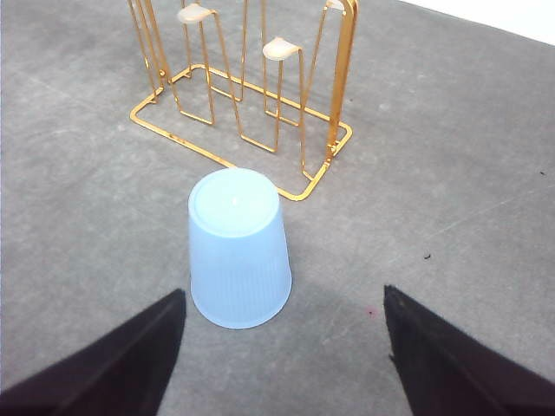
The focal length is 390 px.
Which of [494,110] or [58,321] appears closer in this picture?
[58,321]

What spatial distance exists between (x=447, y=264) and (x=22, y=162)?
42.1cm

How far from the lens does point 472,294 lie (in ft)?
1.078

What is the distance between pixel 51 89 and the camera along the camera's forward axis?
470mm

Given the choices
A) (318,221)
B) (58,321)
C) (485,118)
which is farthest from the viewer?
(485,118)

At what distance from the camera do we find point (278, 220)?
0.249m

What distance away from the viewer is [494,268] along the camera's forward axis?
0.344 meters

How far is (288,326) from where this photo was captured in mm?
305

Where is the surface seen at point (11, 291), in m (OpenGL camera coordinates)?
(-0.217, -0.067, -0.312)

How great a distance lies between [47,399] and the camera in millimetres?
68

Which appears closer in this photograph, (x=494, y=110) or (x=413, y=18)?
(x=494, y=110)

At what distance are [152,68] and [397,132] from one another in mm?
318

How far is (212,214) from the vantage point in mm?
232

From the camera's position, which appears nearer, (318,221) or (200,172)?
(318,221)

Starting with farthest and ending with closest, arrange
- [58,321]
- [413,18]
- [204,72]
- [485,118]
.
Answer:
[413,18]
[204,72]
[485,118]
[58,321]

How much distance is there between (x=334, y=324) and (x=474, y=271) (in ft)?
0.444

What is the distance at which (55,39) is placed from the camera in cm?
53.8

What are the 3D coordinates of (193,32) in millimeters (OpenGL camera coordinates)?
(-131, 251, -565)

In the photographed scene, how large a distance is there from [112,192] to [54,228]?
0.190 feet

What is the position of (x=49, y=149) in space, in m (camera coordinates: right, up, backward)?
(-0.244, 0.060, -0.410)

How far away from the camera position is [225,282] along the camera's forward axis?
10.16 inches

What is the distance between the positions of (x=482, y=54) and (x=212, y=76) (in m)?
0.378

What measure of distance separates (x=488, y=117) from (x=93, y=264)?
455 millimetres
